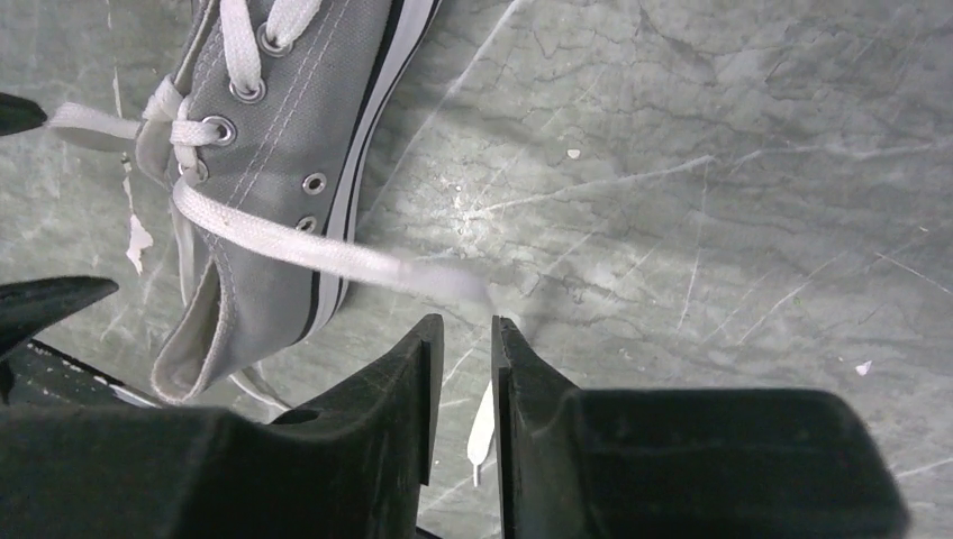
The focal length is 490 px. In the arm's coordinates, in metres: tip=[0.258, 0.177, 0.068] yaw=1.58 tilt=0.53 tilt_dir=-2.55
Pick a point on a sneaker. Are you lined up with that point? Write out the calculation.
Sneaker: at (282, 135)
Where the gripper would land: (516, 254)
Error right in the image ≈ -0.063 m
Error up in the image ≈ 0.054 m
Image right, in the arm's axes = (cos(yaw), sin(yaw)) = (cos(1.58), sin(1.58)) = (-0.009, 1.000)
Image up, in the arm's axes = (-sin(yaw), cos(yaw)) = (-1.000, -0.009)
Move = error right × image right + error up × image up = -0.063 × (-0.009, 1.000) + 0.054 × (-1.000, -0.009) = (-0.053, -0.063) m
New position = tip + move = (0.258, 0.177) + (-0.053, -0.063) = (0.205, 0.114) m
Distance to move = √((-0.053)² + (-0.063)²) = 0.082 m
Lined up (within 0.02 m)? 0.082 ≥ 0.02, so no
